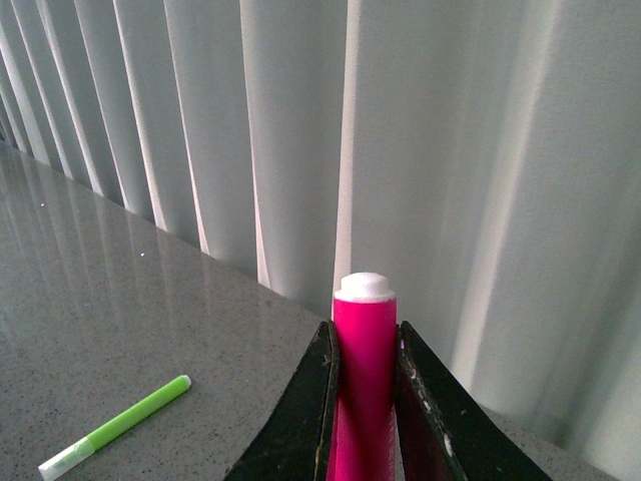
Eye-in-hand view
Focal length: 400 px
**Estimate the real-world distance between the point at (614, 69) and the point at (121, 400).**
18.9 in

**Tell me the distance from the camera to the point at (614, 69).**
9.7 in

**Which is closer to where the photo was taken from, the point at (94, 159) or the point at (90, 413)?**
the point at (90, 413)

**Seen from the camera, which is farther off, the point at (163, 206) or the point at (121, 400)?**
the point at (163, 206)

